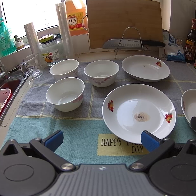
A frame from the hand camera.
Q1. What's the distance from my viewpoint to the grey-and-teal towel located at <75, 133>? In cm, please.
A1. Close to 27.6 cm.

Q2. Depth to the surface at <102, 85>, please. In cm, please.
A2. 36.6 cm, roughly.

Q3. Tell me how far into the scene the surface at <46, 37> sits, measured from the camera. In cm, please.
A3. Approximately 45.7 cm.

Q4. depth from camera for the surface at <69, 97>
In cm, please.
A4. I'd say 35.5 cm.

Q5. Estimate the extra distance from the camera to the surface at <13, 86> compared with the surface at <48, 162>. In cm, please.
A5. The surface at <13, 86> sits 44.6 cm further back.

